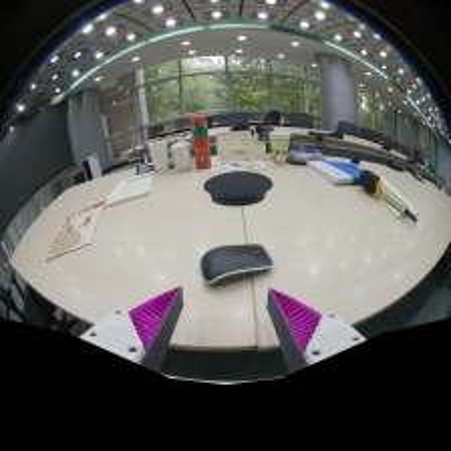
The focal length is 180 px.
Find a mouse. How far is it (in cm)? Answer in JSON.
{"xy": [222, 264], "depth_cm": 25.1}
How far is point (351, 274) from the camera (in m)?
0.23
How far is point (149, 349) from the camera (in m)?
0.07
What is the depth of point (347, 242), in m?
0.29
